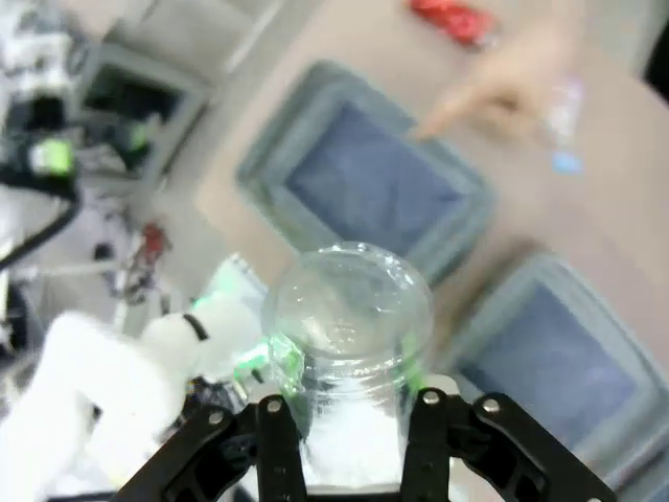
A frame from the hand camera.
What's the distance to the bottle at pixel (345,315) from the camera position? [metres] 0.108
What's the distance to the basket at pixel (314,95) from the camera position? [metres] 0.507
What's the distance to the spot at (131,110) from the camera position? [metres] 1.535
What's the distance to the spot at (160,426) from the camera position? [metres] 0.421
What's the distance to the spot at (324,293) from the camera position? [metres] 0.113
